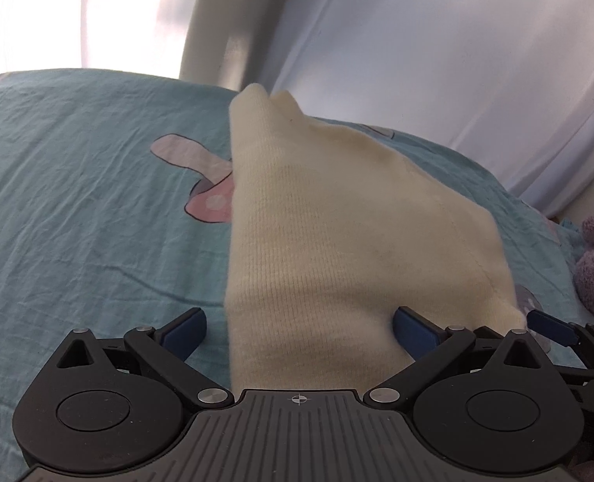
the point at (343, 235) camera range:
15.5 cm
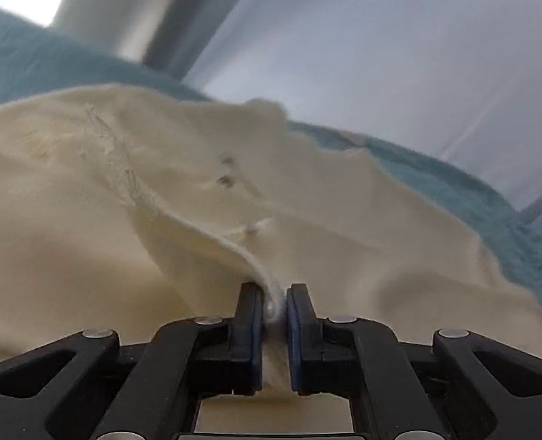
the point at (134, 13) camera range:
37.8 cm
